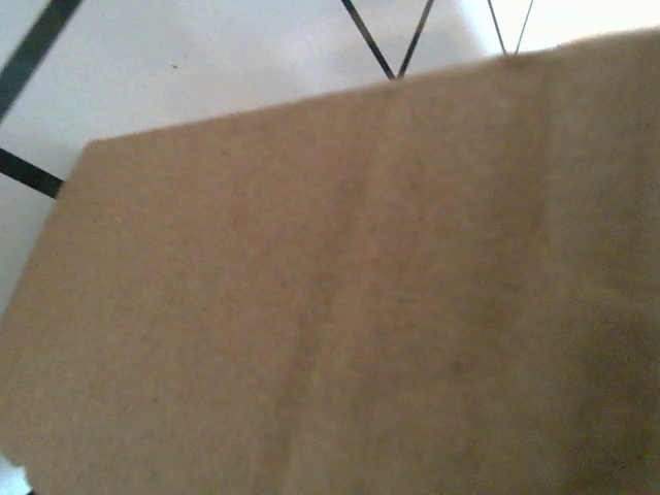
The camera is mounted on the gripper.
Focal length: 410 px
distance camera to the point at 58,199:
8 centimetres
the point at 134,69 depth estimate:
9 centimetres
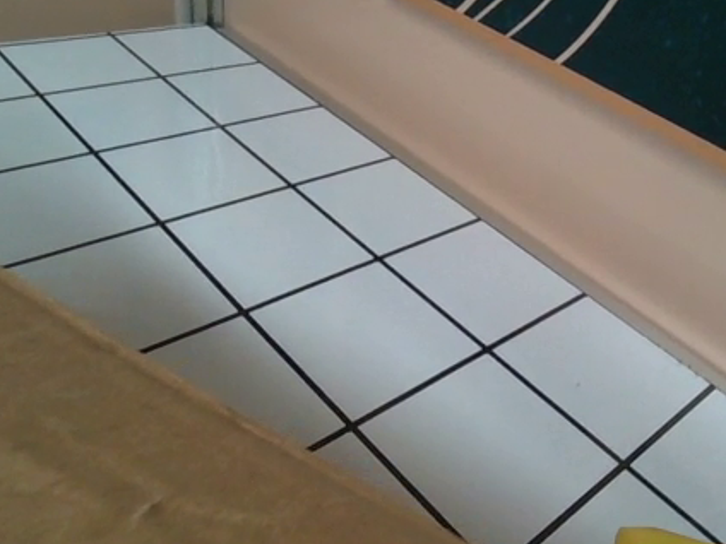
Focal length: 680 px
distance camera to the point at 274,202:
48 centimetres
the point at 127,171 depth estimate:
49 centimetres
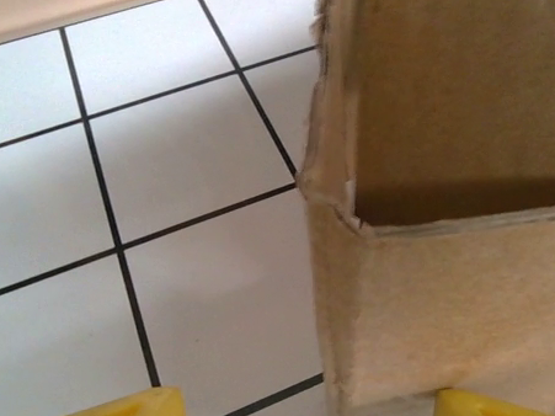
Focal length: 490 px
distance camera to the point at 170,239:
25 centimetres
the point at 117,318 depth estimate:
23 centimetres
